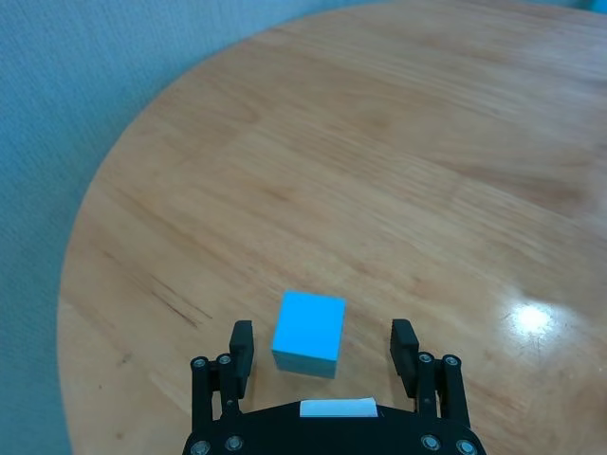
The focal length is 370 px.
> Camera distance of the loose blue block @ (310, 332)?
16.9 cm
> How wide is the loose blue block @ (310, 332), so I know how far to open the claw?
3.0 cm
